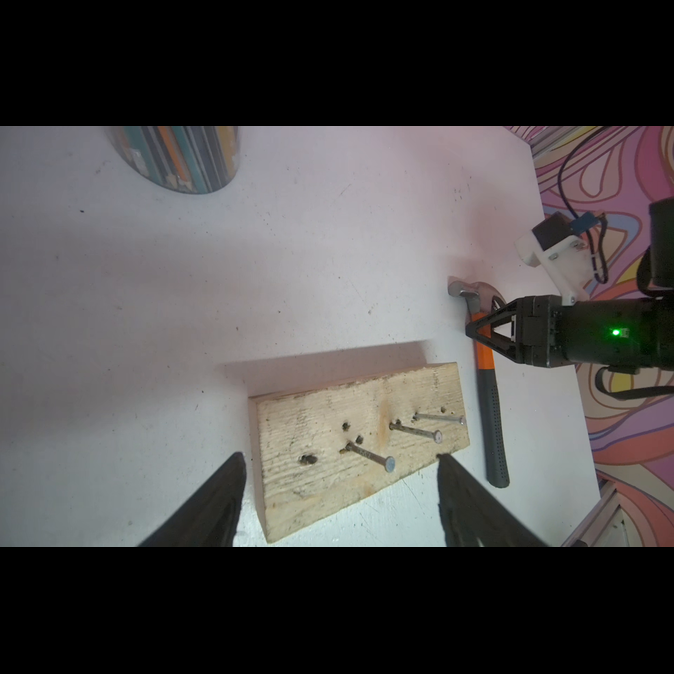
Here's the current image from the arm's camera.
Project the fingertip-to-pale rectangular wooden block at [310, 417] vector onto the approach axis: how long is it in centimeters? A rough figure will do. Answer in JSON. {"answer_cm": 6}
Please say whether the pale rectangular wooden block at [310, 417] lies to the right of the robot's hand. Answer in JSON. {"answer": false}
